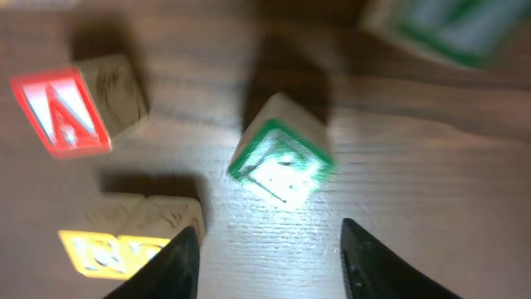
Q: Is the gripper's horizontal pixel coordinate larger or smaller than the green-faced cube at <454, 31>'s, when x is measured from the left edge of the camera image?
A: Smaller
Q: With left and right reversed by mistake, which of the block at <81, 102> or the green-faced cube at <454, 31> would be picked as 'the one on the left'?
A: The green-faced cube
Q: If you stood behind the camera looking the way it points, which hand would be on the side of the block at <81, 102>: right or left?
A: Left
